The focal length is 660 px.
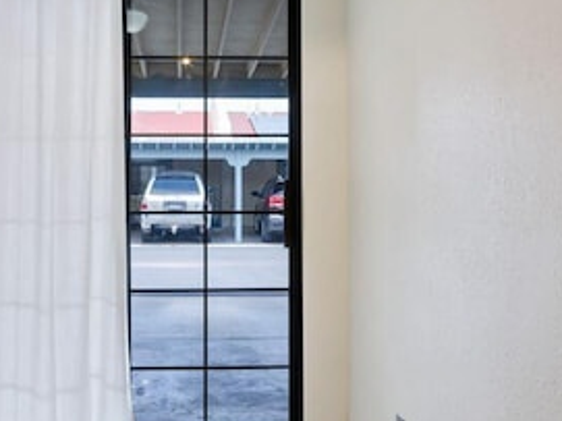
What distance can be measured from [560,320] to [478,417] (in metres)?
0.49

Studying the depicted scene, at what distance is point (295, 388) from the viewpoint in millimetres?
3071

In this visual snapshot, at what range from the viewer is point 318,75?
2.94 metres

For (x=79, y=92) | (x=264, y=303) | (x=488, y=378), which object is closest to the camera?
(x=488, y=378)

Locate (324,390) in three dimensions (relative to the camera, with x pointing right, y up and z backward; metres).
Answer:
(0.18, -0.79, -3.04)

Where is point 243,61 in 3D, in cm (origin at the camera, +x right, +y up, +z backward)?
(-18, 69, -296)

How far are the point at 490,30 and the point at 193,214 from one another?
1.69 metres

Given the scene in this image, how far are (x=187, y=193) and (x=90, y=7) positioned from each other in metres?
0.93

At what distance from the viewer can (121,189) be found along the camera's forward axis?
273 cm

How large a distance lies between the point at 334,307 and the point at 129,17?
1.60m

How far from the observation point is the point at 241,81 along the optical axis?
117 inches

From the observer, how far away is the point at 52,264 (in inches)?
104

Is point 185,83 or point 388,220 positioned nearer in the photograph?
point 388,220

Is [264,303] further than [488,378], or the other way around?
[264,303]

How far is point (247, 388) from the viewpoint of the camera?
3.12 metres

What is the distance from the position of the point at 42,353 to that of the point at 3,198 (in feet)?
2.18

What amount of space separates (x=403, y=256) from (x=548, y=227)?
901 mm

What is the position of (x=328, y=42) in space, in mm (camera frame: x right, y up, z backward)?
(207, 759, -2938)

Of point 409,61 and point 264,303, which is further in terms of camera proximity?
point 264,303

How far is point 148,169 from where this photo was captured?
2947 millimetres

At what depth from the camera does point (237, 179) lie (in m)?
3.02

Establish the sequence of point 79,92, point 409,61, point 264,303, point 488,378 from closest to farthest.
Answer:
1. point 488,378
2. point 409,61
3. point 79,92
4. point 264,303

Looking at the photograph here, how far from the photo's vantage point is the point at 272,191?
3040mm
